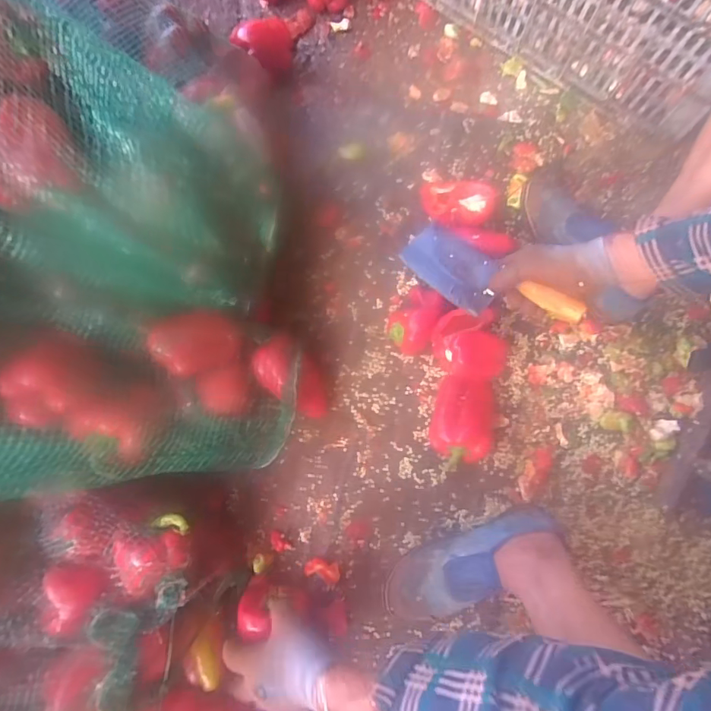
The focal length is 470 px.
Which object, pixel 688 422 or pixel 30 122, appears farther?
pixel 688 422

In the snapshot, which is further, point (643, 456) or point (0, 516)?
point (643, 456)

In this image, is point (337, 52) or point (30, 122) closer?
point (30, 122)

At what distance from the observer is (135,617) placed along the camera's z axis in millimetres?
485

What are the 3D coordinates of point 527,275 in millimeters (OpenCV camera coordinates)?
(215, -100, 592)

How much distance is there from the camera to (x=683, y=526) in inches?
25.35

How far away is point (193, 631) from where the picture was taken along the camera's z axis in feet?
1.787

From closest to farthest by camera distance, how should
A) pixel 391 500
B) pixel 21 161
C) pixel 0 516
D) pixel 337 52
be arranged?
pixel 21 161
pixel 0 516
pixel 391 500
pixel 337 52

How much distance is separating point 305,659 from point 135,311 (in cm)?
39.0

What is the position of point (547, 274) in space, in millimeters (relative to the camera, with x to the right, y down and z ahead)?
(236, -99, 583)

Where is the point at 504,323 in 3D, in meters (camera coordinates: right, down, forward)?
(0.214, -0.046, 0.680)

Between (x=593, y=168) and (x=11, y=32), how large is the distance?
2.421 feet

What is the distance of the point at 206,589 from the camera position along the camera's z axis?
1.826 ft

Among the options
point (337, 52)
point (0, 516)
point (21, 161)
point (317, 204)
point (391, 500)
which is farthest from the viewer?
point (337, 52)

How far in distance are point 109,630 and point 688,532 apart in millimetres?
719

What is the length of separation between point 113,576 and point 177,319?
0.273 metres

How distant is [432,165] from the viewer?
72.2 cm

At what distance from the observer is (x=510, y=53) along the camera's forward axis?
0.757 meters

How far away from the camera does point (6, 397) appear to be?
465 millimetres

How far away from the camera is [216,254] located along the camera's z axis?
52.4 centimetres

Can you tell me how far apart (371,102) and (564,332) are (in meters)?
0.463

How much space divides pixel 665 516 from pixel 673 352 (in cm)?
22.7

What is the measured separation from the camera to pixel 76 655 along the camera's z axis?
0.465 metres
